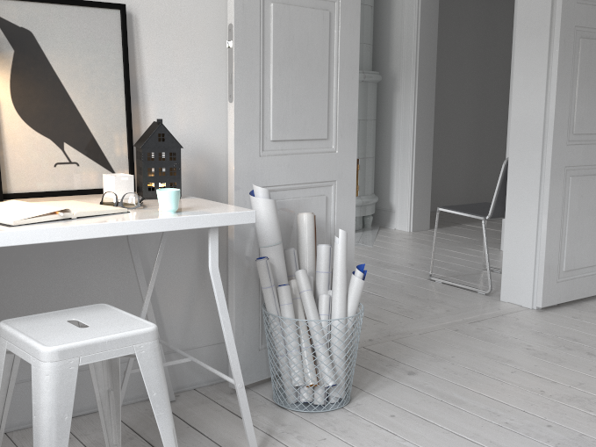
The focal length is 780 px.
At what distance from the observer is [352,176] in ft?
10.6

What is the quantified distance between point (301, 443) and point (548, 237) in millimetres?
2135

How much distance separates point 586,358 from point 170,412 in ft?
6.95

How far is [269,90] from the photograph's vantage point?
2.86 m

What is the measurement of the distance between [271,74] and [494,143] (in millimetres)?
5967

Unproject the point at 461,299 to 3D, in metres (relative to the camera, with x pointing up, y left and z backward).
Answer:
(-0.43, -0.93, -4.38)

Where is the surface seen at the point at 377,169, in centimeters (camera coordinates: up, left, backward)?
(48, -71, -693)

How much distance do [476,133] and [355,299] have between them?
5710mm

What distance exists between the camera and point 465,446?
8.15 ft

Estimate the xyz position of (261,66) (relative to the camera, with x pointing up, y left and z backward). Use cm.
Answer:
(56, 13, -281)

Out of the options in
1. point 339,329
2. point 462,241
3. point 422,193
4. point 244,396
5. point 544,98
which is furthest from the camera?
point 422,193

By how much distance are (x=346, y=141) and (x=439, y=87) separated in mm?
4870

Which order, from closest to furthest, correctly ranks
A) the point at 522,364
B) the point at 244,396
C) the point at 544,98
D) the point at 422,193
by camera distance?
the point at 244,396 < the point at 522,364 < the point at 544,98 < the point at 422,193

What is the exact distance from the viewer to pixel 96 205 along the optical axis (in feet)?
7.23

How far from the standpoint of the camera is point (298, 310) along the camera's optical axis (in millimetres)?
2822

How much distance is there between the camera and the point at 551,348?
351cm

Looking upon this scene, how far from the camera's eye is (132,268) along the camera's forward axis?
277 centimetres

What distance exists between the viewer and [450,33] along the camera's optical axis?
7.77 m

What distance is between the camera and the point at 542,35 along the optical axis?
3989 millimetres

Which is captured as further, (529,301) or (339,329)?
(529,301)

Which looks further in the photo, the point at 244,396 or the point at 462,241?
the point at 462,241

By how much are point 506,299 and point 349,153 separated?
1.63m

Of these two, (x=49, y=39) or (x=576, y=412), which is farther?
(x=576, y=412)
